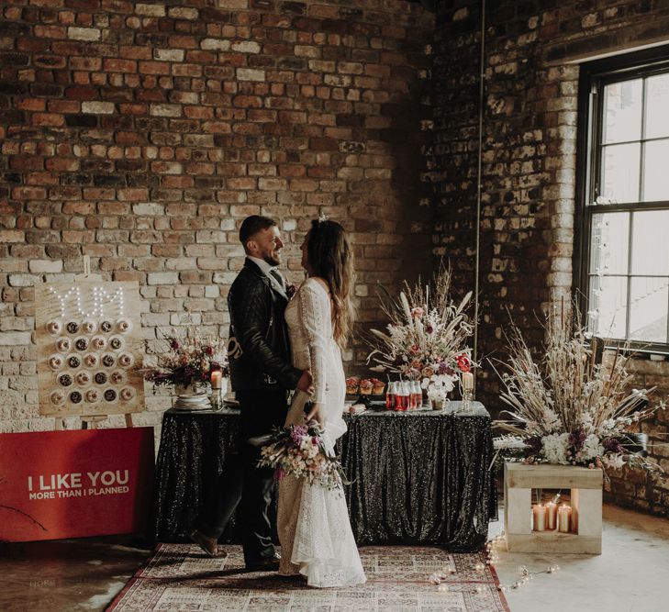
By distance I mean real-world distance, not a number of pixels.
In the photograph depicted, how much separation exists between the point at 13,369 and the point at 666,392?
4194 millimetres

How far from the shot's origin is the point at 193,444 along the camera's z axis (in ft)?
15.1

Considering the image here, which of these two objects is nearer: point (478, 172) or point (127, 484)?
point (127, 484)

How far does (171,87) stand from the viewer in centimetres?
595

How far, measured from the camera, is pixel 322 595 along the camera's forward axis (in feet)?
12.7

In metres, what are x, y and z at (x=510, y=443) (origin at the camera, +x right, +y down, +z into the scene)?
(0.99, 0.77, 4.80)

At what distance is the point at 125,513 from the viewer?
4.76 metres

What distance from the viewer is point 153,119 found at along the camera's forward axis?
5922 millimetres

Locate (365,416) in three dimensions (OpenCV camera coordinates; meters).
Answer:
(0.16, 0.58, 4.53)

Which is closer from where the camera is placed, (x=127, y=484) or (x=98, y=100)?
(x=127, y=484)

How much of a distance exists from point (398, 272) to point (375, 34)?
5.84 ft

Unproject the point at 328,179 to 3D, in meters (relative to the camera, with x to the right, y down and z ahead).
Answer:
(-0.04, -0.94, 6.33)

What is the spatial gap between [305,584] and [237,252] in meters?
2.79

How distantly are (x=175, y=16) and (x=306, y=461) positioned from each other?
11.7ft

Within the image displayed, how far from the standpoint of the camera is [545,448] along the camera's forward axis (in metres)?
4.57

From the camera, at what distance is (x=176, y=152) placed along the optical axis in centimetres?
598

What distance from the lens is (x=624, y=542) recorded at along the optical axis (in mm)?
4723

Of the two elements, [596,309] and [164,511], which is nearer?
[164,511]

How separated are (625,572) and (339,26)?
4.17m

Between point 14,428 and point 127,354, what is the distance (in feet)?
3.98

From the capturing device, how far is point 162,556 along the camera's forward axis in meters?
4.43
